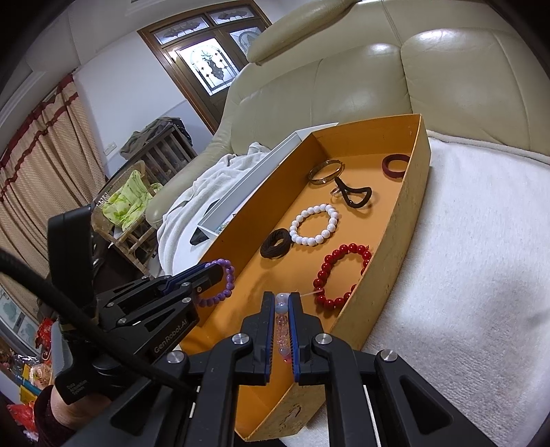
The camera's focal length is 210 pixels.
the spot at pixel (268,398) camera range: 15 cm
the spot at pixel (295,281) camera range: 22 cm
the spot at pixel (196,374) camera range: 6 cm
